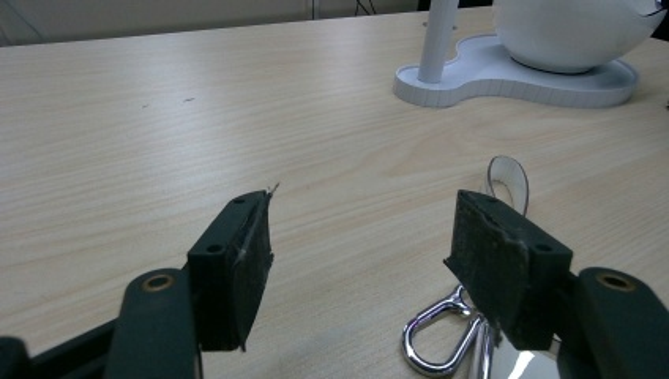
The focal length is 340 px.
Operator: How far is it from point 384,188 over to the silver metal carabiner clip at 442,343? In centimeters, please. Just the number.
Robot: 9.6
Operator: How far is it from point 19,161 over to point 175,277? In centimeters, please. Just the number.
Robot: 21.0
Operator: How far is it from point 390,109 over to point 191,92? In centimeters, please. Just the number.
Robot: 17.0
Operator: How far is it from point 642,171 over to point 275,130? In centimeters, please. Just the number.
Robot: 26.2
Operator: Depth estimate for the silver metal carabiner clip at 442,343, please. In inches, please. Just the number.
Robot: 5.2
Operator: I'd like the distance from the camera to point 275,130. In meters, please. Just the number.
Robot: 0.251
